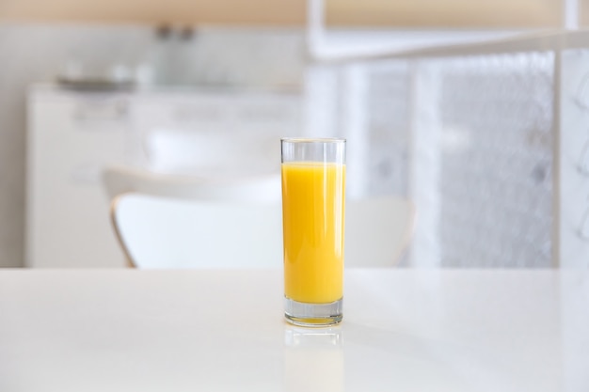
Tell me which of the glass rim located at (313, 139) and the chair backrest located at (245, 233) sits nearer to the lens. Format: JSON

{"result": "glass rim"}

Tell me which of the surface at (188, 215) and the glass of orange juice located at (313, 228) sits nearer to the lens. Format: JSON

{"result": "glass of orange juice located at (313, 228)"}

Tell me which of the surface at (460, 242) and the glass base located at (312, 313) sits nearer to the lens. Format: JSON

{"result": "glass base located at (312, 313)"}

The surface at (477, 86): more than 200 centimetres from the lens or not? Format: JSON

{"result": true}

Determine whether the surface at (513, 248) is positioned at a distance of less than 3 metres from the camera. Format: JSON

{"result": true}

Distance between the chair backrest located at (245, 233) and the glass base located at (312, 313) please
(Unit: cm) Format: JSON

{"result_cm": 72.2}

